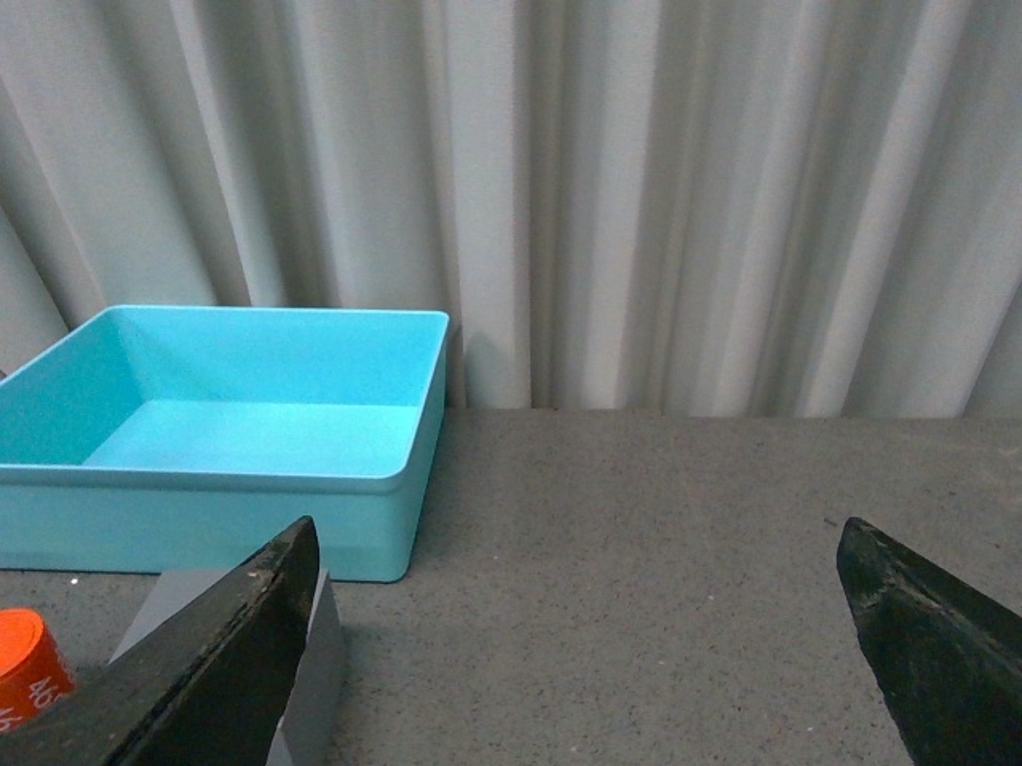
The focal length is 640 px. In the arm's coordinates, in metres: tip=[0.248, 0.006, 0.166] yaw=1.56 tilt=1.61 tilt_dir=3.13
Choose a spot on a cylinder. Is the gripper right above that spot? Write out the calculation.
Cylinder: at (29, 663)
Spot straight below the gripper: below the image
Error right in the image ≈ -0.234 m
Error up in the image ≈ 0.118 m
Image right, in the arm's axes = (cos(yaw), sin(yaw)) = (cos(1.56), sin(1.56)) = (0.011, 1.000)
Image up, in the arm's axes = (-sin(yaw), cos(yaw)) = (-1.000, 0.011)
Move = error right * image right + error up * image up = -0.234 * (0.011, 1.000) + 0.118 * (-1.000, 0.011) = (-0.121, -0.233) m
New position = tip + move = (0.248, 0.006) + (-0.121, -0.233) = (0.127, -0.227) m
Distance to move = sqrt((-0.121)^2 + (-0.233)^2) = 0.263 m
Lined up (within 0.02 m)? 0.263 >= 0.02, so no
